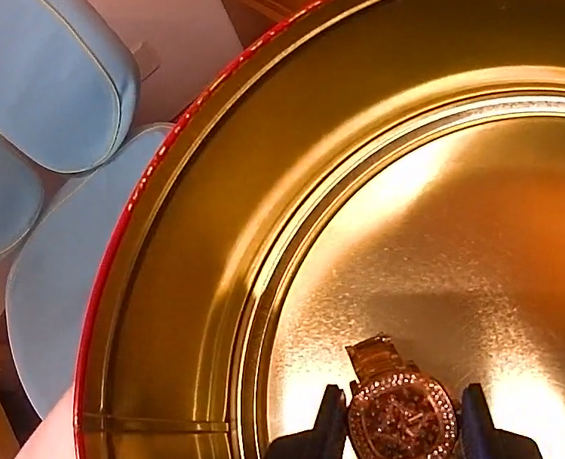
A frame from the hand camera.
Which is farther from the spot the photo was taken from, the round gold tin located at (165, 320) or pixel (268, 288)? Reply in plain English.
It's pixel (268, 288).
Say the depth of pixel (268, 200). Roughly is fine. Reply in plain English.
Maybe 16cm.
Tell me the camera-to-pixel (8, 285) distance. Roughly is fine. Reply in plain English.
67cm, roughly.
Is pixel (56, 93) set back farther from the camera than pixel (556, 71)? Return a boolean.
true
